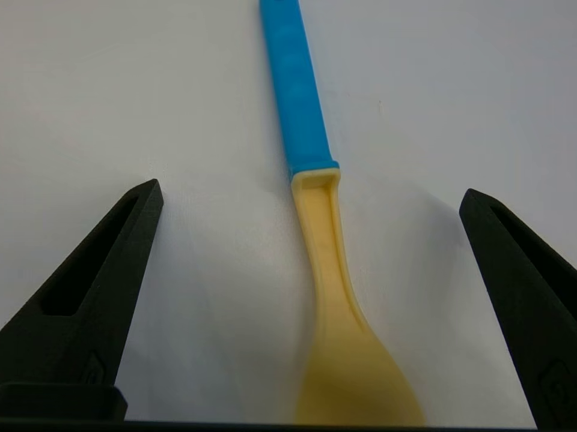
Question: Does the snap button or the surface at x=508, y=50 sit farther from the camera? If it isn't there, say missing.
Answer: missing

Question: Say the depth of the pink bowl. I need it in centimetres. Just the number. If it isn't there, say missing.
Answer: missing

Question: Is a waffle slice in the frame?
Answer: no

